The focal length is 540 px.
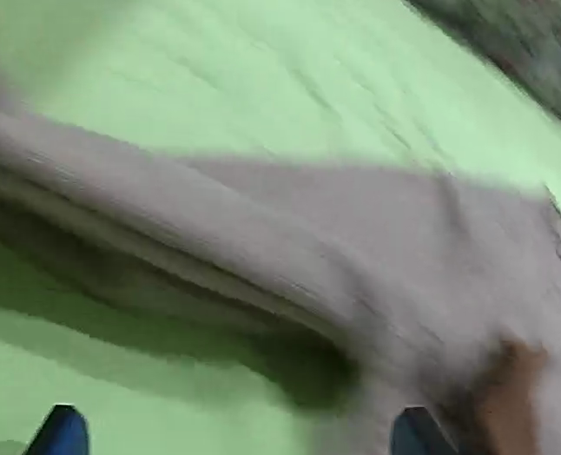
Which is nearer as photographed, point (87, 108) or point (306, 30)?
point (87, 108)

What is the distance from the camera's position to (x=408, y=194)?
29.6 cm

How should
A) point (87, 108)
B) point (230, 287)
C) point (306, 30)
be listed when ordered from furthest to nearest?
point (306, 30) > point (87, 108) > point (230, 287)

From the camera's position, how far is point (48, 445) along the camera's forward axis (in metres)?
0.089

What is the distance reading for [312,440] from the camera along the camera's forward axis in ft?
0.578

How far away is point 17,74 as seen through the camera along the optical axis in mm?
203

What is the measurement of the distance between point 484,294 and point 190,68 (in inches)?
7.62

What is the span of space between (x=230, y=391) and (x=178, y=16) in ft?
0.700

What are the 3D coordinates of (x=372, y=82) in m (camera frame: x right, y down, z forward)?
(0.063, -0.097, 0.347)

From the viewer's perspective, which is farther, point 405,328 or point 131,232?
point 405,328

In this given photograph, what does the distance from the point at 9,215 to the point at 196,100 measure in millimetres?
124

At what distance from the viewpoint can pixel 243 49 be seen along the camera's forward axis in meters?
0.297

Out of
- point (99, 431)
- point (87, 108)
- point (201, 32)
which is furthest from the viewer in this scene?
point (201, 32)

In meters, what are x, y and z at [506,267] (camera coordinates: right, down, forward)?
(0.136, 0.022, 0.299)

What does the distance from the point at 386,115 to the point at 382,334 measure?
0.198 metres

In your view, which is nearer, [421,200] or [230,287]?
[230,287]

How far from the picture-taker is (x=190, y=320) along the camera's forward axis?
0.178 m

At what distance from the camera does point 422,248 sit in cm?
27.3

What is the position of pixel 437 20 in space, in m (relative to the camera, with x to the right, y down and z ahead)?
(0.151, -0.199, 0.470)

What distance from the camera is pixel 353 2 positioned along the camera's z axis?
0.393 meters

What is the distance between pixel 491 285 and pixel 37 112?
0.241 metres

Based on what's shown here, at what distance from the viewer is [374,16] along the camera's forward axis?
39.8 cm

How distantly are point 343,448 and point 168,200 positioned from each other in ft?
0.354
